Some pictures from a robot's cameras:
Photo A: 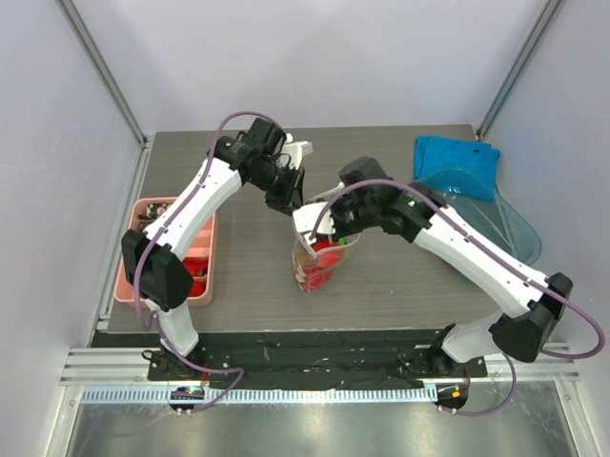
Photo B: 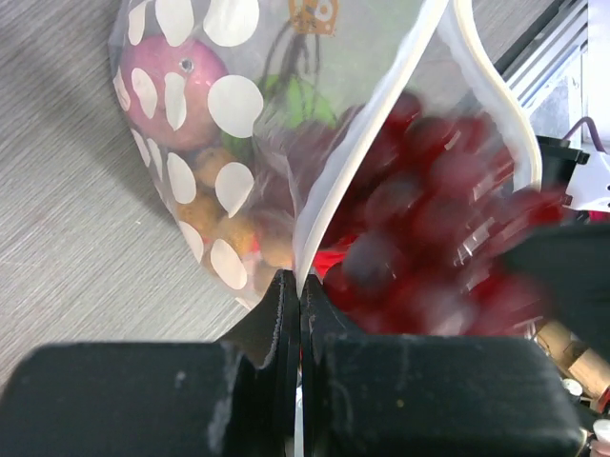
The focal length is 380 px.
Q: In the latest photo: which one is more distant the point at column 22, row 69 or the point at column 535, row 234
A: the point at column 22, row 69
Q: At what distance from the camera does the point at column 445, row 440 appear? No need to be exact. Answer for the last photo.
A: ~3 cm
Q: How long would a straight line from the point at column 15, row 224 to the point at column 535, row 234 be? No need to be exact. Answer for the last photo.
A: ~32 cm
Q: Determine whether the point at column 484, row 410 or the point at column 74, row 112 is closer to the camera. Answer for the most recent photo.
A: the point at column 484, row 410
